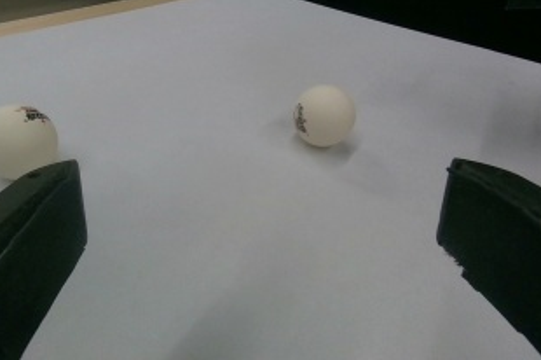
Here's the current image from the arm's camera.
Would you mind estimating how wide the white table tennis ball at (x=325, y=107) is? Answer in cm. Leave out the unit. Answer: 3.7
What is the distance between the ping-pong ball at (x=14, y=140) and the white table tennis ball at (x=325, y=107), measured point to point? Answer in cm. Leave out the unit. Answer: 17.3
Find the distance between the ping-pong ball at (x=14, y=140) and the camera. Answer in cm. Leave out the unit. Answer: 18.5
